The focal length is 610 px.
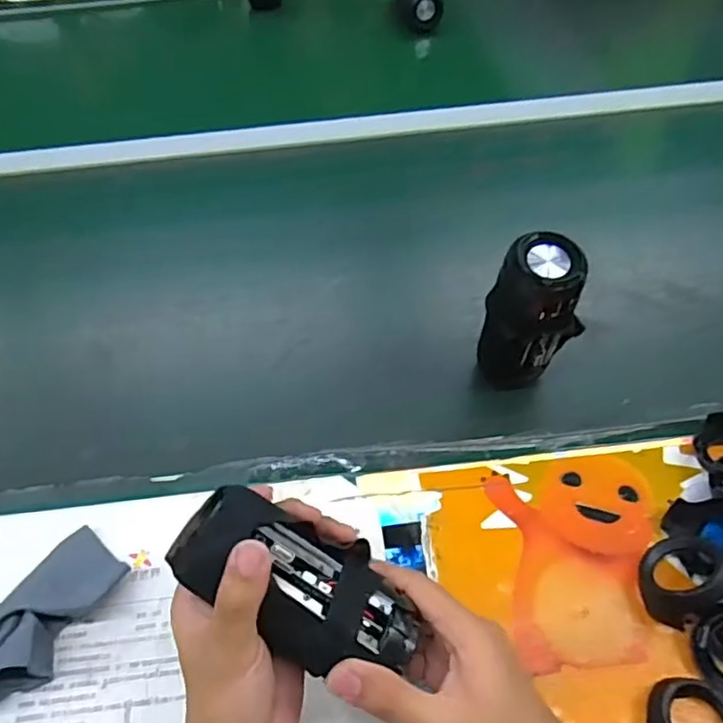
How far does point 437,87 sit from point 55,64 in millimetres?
875

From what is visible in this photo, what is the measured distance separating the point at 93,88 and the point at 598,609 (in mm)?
1498

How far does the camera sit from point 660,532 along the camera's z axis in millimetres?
484

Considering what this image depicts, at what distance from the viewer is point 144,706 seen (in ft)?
1.362

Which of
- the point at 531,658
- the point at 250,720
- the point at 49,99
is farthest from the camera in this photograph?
the point at 49,99

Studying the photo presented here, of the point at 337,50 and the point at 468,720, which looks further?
the point at 337,50

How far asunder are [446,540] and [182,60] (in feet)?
4.469

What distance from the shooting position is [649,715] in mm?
396

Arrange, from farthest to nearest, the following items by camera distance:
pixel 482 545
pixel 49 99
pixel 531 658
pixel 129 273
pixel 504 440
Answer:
pixel 49 99 → pixel 129 273 → pixel 504 440 → pixel 482 545 → pixel 531 658

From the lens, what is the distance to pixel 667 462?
52.7 centimetres

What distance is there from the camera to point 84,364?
644mm

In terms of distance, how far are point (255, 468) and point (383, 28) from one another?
123.4cm

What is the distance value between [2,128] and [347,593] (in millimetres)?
1487

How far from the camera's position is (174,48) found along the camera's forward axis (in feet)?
4.613

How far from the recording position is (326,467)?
1.719ft

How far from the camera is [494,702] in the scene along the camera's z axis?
1.102ft

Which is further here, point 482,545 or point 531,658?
point 482,545

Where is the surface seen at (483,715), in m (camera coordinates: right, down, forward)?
(0.066, 0.192, 0.331)

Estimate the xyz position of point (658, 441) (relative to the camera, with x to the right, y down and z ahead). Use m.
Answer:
(0.254, 0.069, 0.533)

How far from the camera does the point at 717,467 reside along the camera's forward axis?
499mm

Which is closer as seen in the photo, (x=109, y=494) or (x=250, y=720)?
(x=250, y=720)

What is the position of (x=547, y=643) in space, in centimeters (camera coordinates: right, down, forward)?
(13.2, 20.1, 43.7)

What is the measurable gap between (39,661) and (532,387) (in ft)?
1.559
